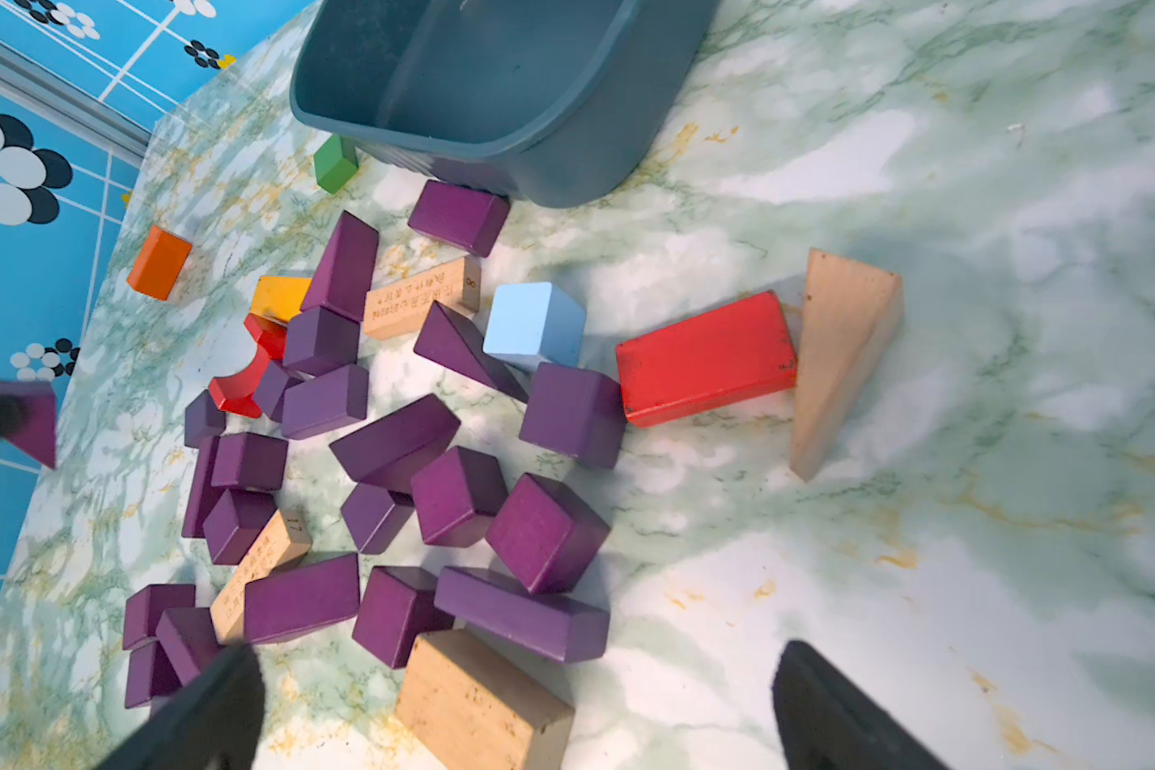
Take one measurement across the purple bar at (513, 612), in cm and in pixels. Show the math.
Real span ≈ 6.5 cm
Edges: (436, 586), (605, 643)
Span in the image = √((605 - 436)² + (643 - 586)²) = 178 px
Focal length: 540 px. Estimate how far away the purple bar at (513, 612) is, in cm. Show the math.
Distance from the camera = focal length × real span / span in the image = 540 × 6.5 / 178 = 19.7 cm
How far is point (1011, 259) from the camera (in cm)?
16.4
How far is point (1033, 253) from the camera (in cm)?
16.1
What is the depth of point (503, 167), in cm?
22.4
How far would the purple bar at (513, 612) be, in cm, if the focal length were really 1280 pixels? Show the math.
Distance from the camera = focal length × real span / span in the image = 1280 × 6.5 / 178 = 46.7 cm
